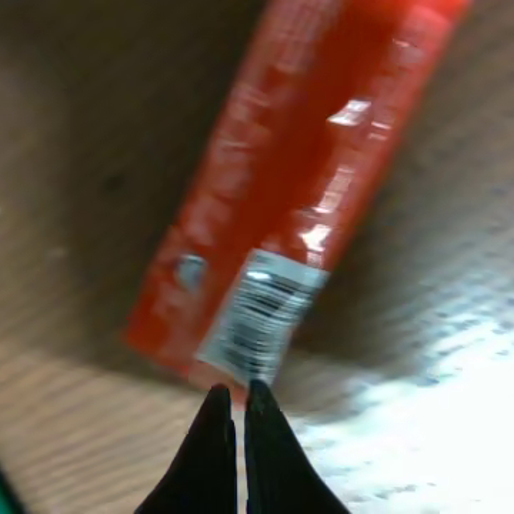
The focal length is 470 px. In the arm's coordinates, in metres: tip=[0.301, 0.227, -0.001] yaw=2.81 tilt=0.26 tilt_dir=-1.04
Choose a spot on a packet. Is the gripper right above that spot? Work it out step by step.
Packet: at (340, 62)
Where the gripper would land: (238, 397)
Gap right in the picture ≈ 0.017 m
Gap up in the picture ≈ 0.069 m
Picture right, in the arm's axes = (cos(yaw), sin(yaw)) = (cos(2.81), sin(2.81)) = (-0.946, 0.326)
Picture up, in the arm's axes = (-sin(yaw), cos(yaw)) = (-0.326, -0.946)
Move = gap right × picture right + gap up × picture up = 0.017 × (-0.946, 0.326) + 0.069 × (-0.326, -0.946) = (-0.039, -0.060) m
Goal = tip + move = (0.301, 0.227) + (-0.039, -0.060) = (0.262, 0.167) m
Length of the move = √((-0.039)² + (-0.060)²) = 0.072 m
Lined up (within 0.02 m)? 0.072 ≥ 0.02, so no
